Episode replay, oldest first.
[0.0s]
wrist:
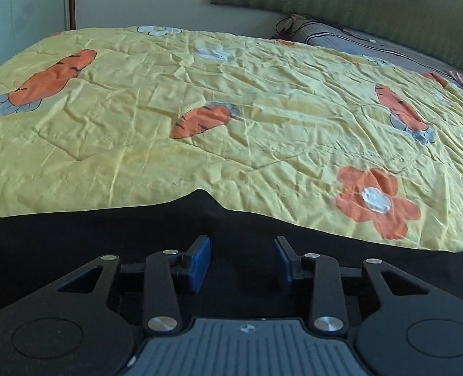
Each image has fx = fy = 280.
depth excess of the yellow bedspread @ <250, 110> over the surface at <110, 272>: 249 mm
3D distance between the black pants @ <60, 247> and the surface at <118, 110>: 190 mm
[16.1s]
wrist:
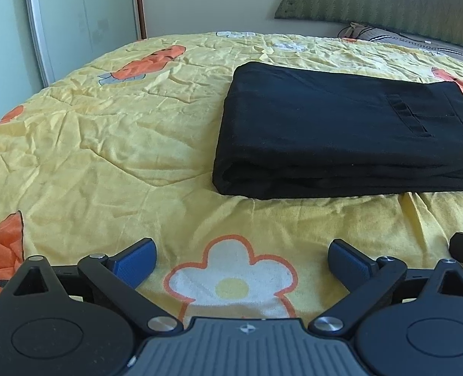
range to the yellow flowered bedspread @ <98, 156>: 228 mm
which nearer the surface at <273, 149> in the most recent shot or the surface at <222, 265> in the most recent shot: The surface at <222, 265> in the most recent shot
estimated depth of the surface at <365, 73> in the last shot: 376 mm
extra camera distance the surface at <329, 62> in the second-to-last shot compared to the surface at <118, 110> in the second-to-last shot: 245 mm
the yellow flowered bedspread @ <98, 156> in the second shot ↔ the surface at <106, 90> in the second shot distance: 179 mm
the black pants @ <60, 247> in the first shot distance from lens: 157 mm
